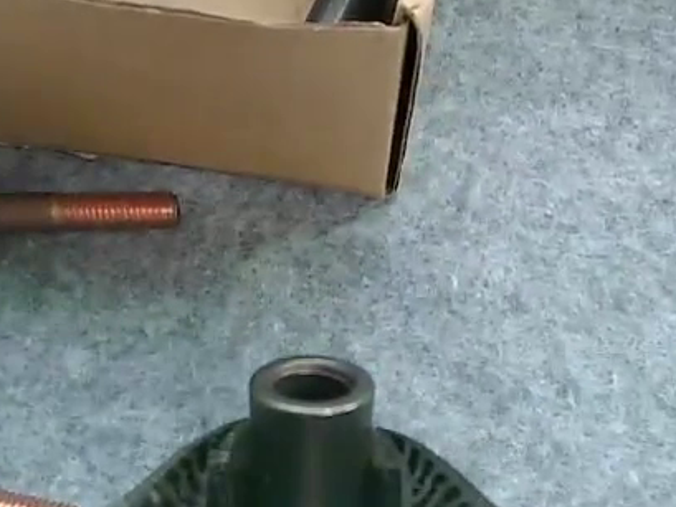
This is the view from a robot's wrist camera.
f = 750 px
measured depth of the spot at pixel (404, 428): 17.1 centimetres
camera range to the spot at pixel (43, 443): 16.9 centimetres
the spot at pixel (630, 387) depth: 17.5 centimetres
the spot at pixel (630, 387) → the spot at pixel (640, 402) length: 0.4 centimetres
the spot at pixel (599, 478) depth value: 16.6 centimetres
